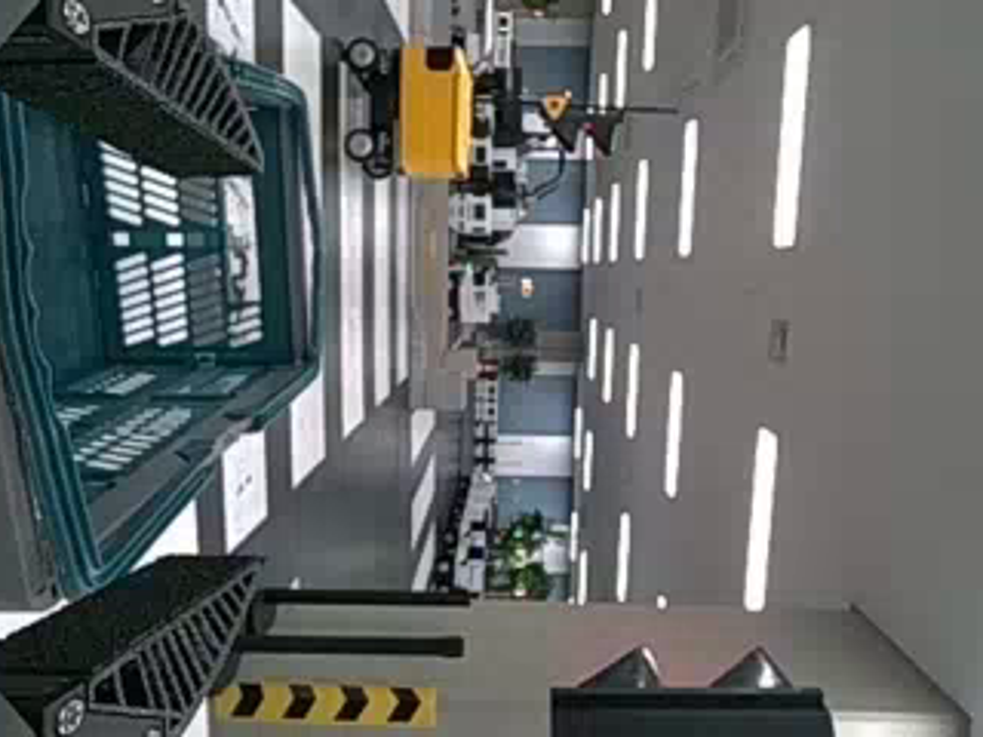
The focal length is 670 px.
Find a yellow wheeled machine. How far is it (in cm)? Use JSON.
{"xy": [416, 81], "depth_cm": 389.3}
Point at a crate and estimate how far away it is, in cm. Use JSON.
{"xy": [148, 336], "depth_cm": 47.6}
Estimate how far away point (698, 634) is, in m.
2.89
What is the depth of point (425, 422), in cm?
774.6
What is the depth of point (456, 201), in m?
8.95
